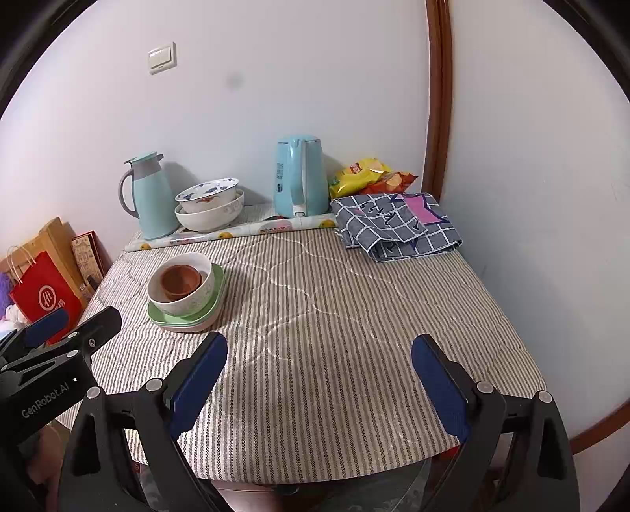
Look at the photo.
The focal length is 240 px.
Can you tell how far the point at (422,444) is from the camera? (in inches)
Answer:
around 8.5 in
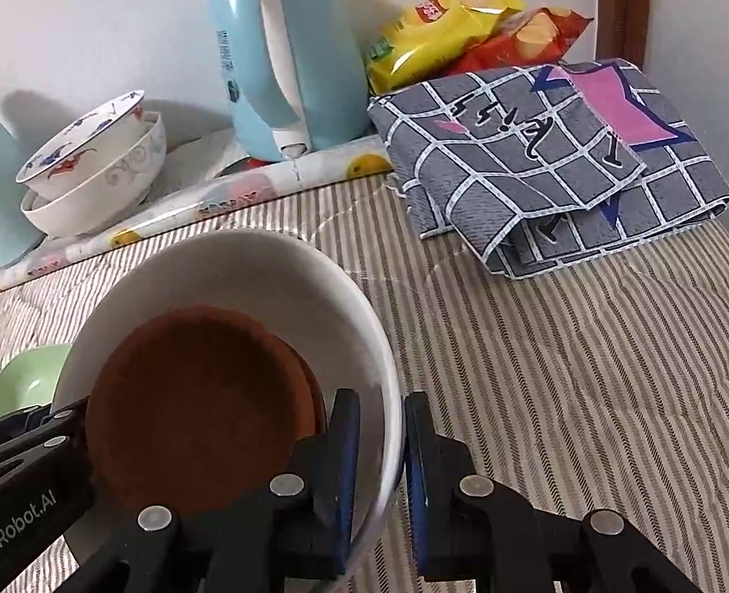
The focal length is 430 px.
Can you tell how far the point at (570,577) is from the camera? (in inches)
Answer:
around 2.4 in
